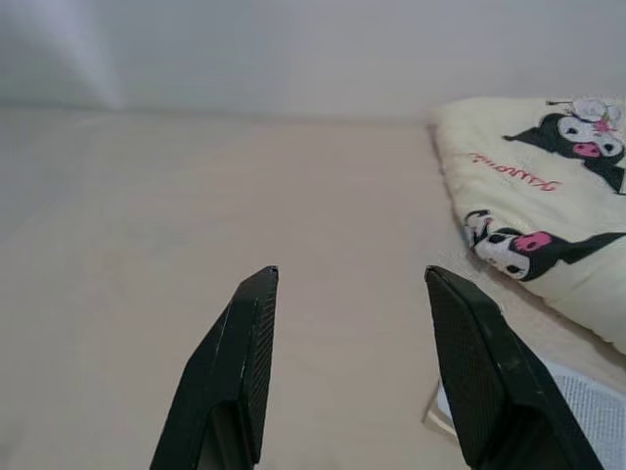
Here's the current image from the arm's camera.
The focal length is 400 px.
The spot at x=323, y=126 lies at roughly 0.874 m from the camera.
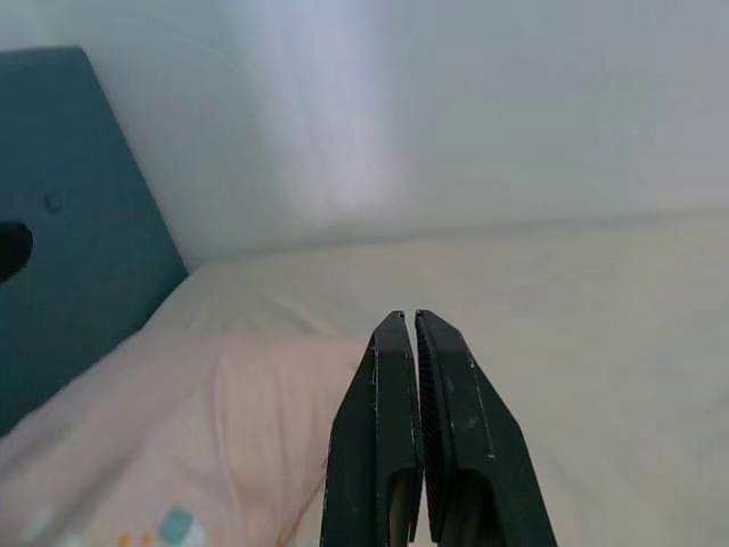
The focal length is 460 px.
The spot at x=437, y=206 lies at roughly 0.837 m from the camera.
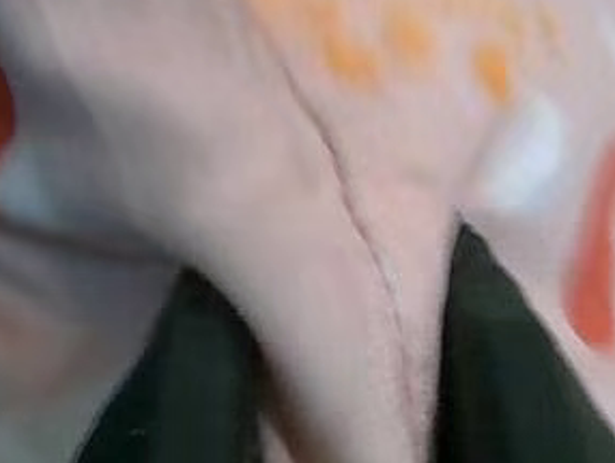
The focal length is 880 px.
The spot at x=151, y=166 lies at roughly 0.094 m from the camera.
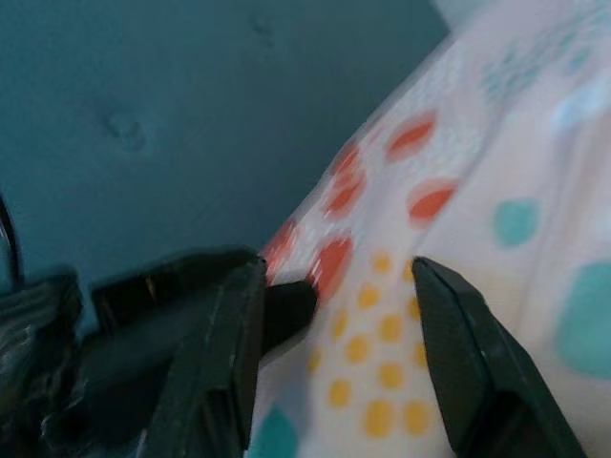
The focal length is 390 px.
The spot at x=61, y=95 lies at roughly 0.304 m from the camera.
